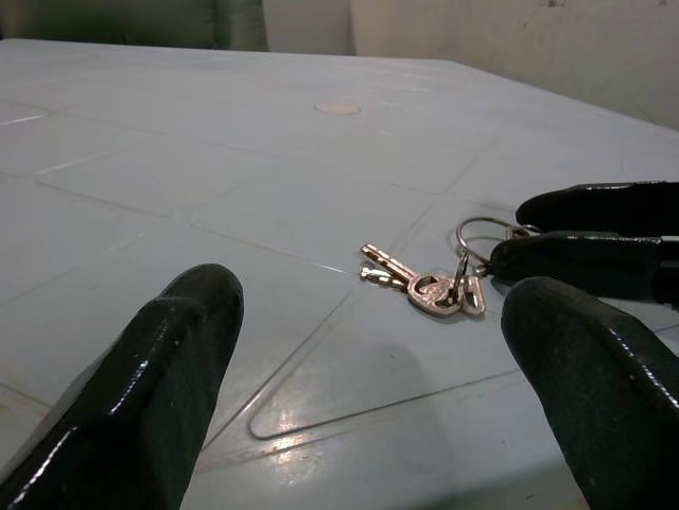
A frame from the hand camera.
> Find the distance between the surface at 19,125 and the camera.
~34.2 cm
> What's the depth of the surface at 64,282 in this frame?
~18.2 cm
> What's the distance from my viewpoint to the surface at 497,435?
~13.5 cm
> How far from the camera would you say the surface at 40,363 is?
~14.5 cm
